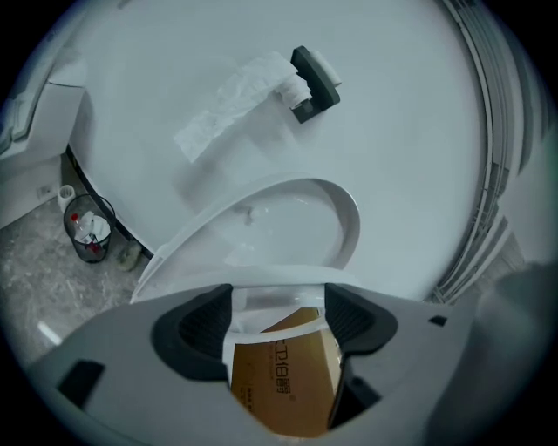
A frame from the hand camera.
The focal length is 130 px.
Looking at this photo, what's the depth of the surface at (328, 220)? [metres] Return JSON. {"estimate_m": 0.279}
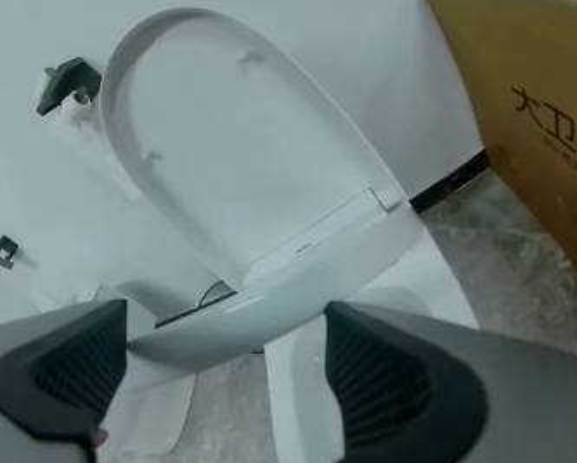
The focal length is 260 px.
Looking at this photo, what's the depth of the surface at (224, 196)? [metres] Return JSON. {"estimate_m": 0.492}
